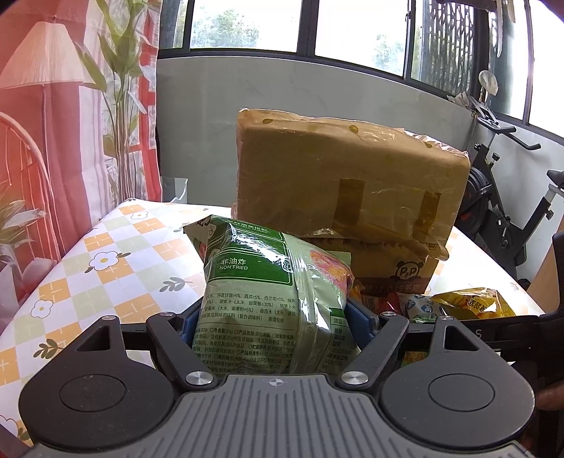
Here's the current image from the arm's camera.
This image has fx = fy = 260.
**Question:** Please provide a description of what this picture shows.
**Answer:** A black gripper is positioned around a shiny green packet, with a brown cardboard box on a checked, floral covering behind it, and windows and an exercise bike in the background.

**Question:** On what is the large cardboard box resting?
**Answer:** On a surface with a patterned covering.

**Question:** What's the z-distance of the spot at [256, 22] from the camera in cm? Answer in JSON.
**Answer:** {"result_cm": 120.9}

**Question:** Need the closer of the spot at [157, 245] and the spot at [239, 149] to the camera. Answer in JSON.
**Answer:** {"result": "spot at [239, 149]"}

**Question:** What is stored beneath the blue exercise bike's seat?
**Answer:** The exercise bike is black, not blue, and nothing is visibly stored beneath its seat.

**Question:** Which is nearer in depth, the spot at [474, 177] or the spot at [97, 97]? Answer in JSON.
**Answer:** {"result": "spot at [97, 97]"}

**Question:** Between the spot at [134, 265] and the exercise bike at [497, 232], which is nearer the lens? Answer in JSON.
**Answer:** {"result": "spot at [134, 265]"}

